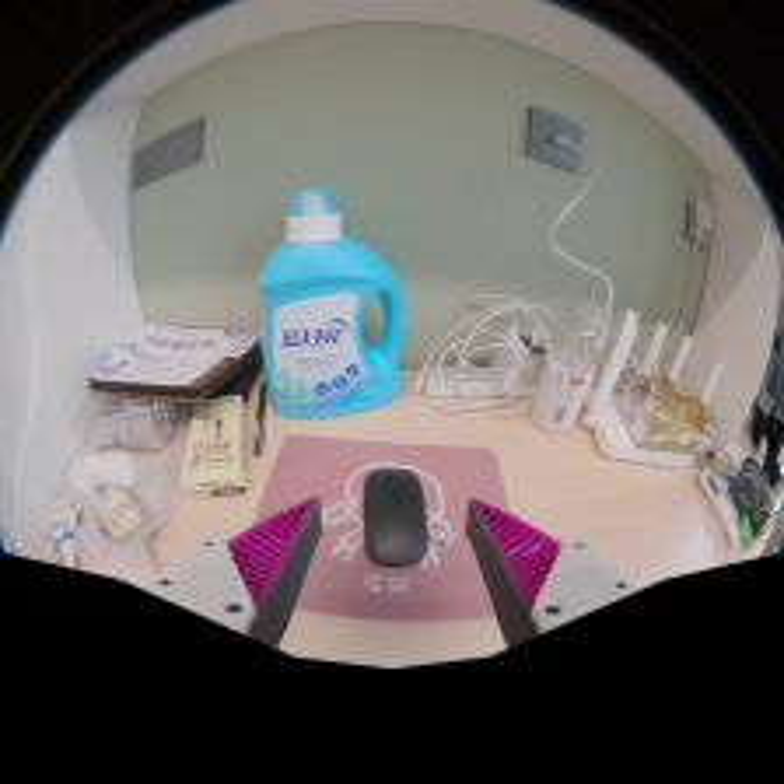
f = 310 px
Of the black computer mouse near [397, 516] and the small bottle near [568, 379], the one nearer the lens is the black computer mouse.
In camera coordinates, the blue detergent bottle near [316, 288] has a depth of 29.7 cm.
The physical width of the black computer mouse near [397, 516] comes out to 5.6 cm.
